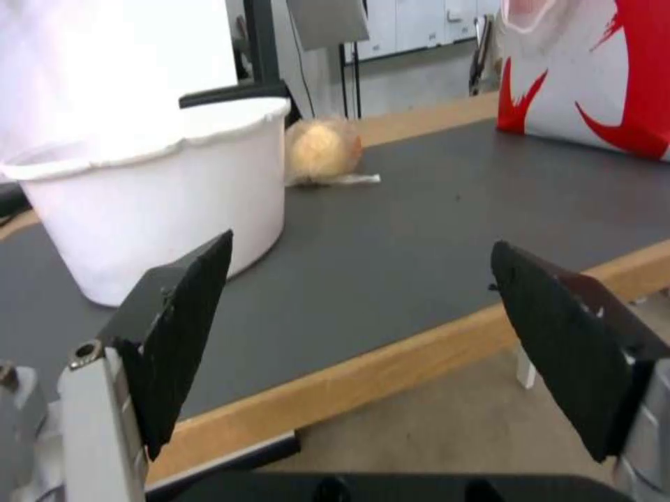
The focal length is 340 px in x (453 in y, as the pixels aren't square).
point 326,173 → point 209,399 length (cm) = 28.0
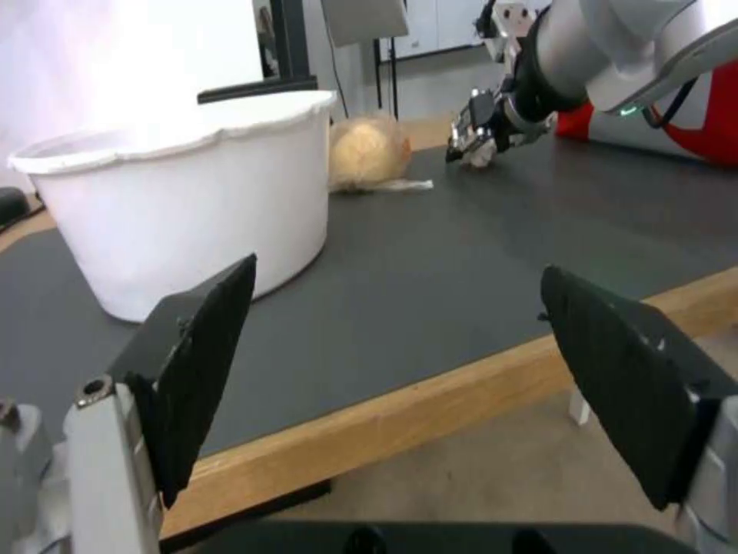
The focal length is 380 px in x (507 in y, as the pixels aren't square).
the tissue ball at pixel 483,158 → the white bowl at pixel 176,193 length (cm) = 34.0
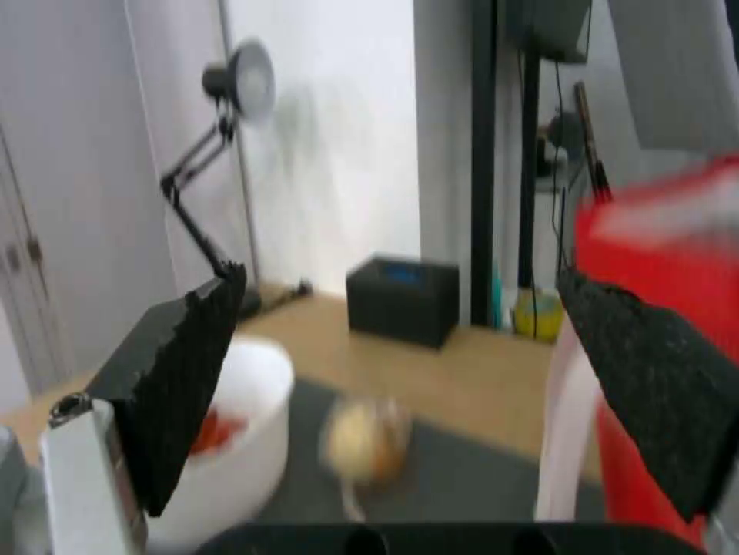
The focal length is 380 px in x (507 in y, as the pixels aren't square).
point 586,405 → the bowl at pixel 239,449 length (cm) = 33.2
